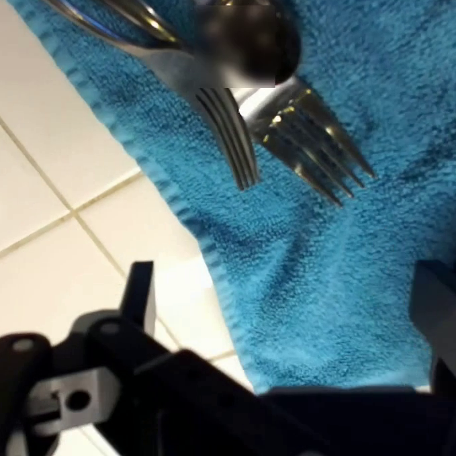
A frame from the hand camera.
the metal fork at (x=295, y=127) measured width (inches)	1.0
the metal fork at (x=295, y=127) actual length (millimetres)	56
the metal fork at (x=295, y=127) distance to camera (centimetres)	18.8
